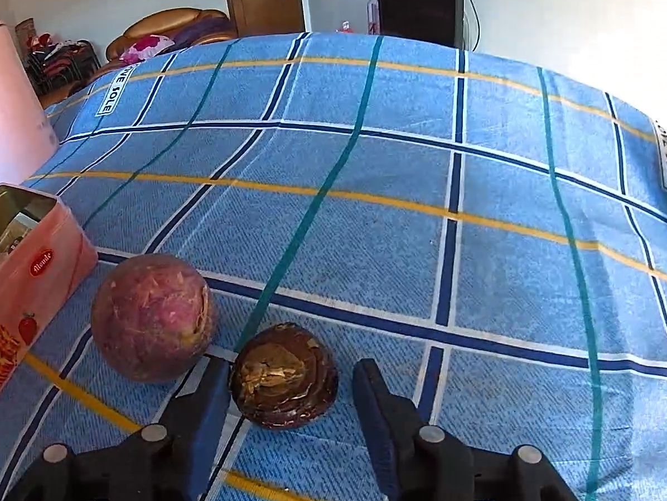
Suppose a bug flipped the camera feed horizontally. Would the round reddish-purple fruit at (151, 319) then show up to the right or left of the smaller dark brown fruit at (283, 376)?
Right.

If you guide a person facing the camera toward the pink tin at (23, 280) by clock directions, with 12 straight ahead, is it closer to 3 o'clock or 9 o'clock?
3 o'clock.

